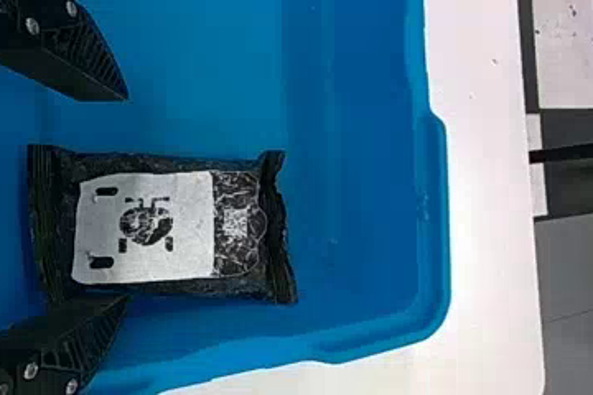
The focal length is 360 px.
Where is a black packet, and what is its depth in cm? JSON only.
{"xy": [104, 196], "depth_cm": 17.3}
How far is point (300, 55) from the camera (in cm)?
24.2
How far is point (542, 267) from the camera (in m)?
1.389
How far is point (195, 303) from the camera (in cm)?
20.6
